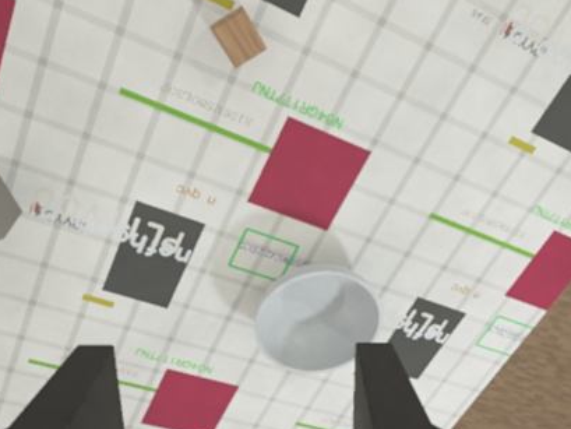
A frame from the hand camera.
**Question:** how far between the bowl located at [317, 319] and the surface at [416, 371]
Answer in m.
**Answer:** about 0.11 m

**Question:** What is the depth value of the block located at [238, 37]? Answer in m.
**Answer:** about 0.30 m

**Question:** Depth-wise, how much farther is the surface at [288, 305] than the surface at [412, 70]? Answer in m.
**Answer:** about 0.07 m

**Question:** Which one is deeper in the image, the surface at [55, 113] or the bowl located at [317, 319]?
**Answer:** the bowl located at [317, 319]

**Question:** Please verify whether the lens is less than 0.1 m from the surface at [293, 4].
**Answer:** no

